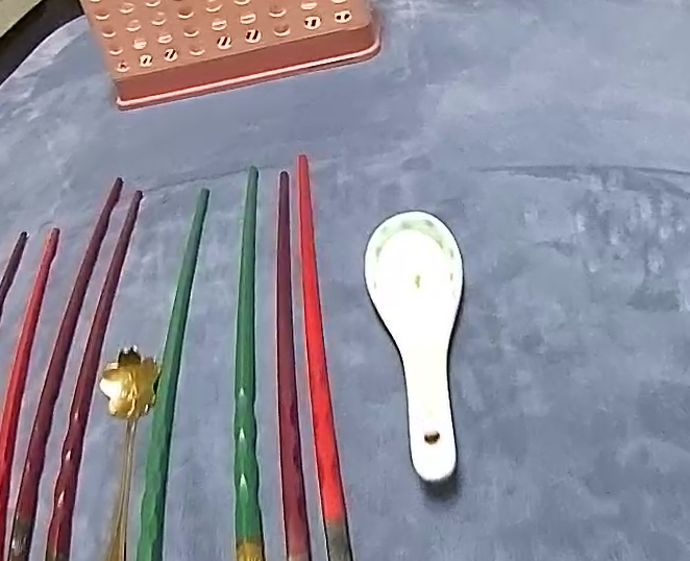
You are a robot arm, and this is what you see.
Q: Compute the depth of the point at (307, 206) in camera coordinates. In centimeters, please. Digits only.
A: 30.5
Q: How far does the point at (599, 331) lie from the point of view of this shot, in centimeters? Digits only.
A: 22.7
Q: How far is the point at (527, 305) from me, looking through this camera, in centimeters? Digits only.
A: 24.2
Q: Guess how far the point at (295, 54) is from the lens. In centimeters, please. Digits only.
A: 40.0
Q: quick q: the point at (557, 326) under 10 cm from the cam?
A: No.
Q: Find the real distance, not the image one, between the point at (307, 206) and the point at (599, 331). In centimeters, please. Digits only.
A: 14.6
